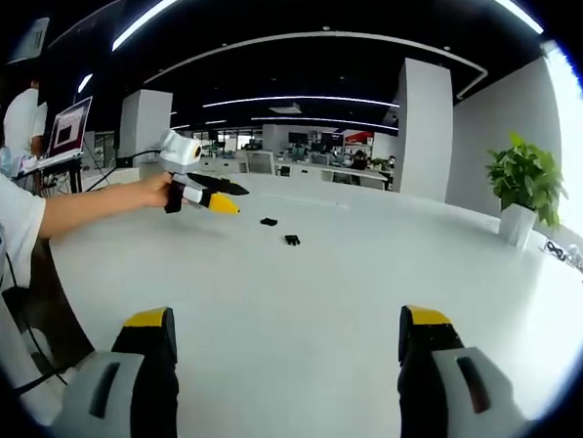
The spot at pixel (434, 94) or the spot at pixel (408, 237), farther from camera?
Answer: the spot at pixel (434, 94)
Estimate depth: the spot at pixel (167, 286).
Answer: 0.19 metres
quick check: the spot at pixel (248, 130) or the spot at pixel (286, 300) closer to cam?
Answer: the spot at pixel (286, 300)
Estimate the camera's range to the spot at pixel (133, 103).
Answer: 3.31 metres
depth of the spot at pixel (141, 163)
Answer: 3.75 metres
